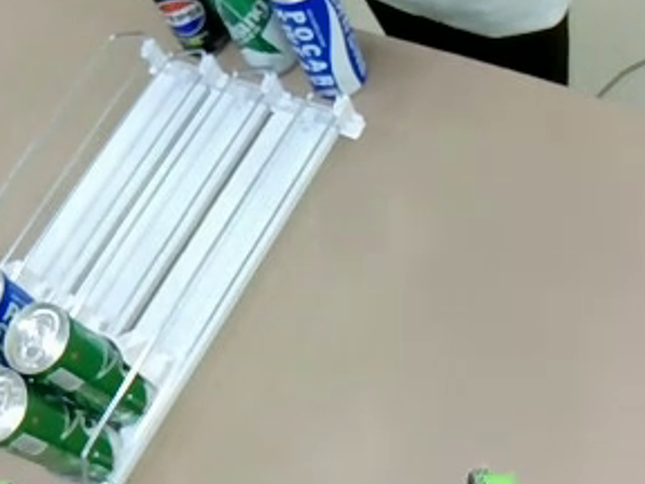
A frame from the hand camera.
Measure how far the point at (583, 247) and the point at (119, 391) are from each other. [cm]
35.7
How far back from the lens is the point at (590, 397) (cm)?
53.8
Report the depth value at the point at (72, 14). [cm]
88.2
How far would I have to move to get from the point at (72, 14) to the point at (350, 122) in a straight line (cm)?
40.2
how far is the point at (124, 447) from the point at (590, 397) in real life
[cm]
34.9
